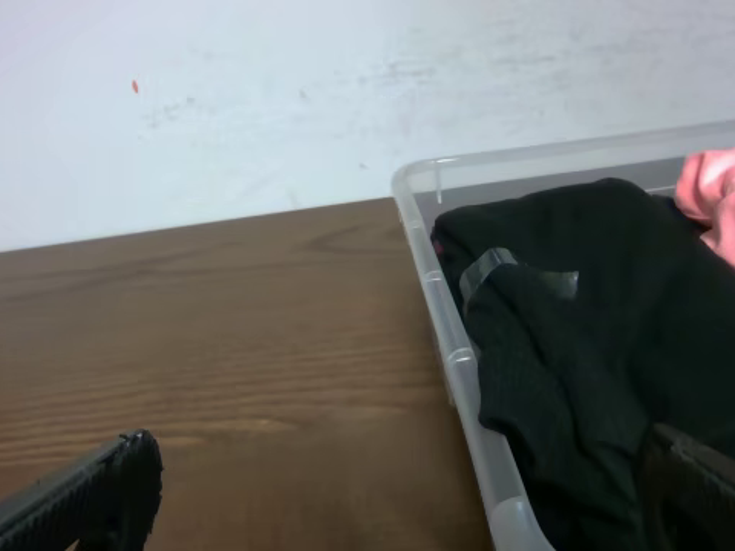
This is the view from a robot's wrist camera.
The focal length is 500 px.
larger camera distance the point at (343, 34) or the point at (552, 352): point at (343, 34)
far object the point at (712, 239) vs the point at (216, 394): point at (216, 394)
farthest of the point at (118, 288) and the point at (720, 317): point at (118, 288)
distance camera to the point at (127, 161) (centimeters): 58
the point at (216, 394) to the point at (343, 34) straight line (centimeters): 37
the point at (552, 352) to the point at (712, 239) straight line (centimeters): 13
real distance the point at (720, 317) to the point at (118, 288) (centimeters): 50
